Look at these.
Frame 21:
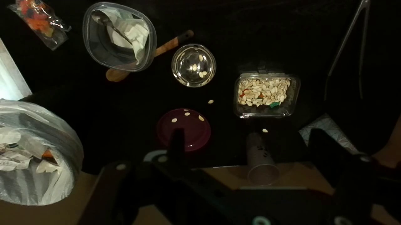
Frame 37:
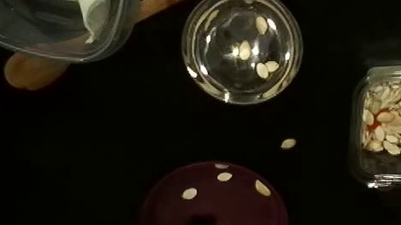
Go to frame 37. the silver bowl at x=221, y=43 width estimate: 12.3 cm.
